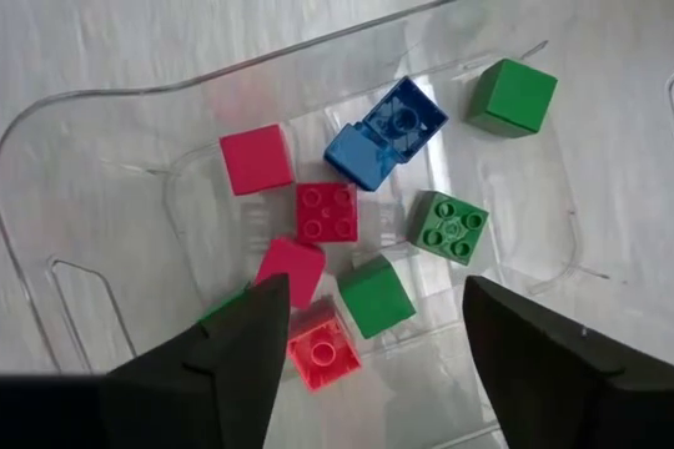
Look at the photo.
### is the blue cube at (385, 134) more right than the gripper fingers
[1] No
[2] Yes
2

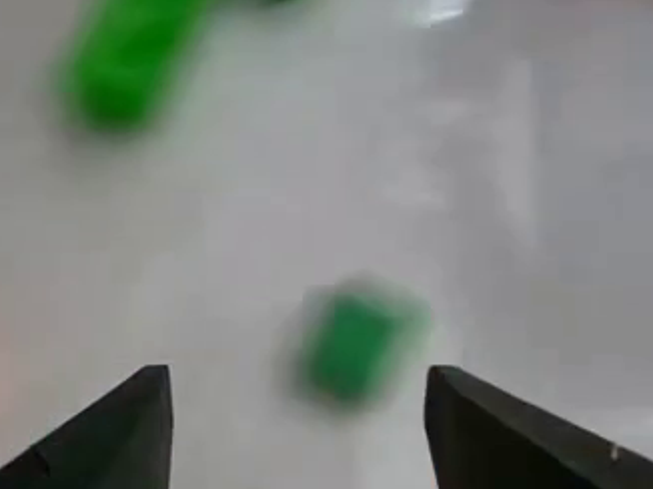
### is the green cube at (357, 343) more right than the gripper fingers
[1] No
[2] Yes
2

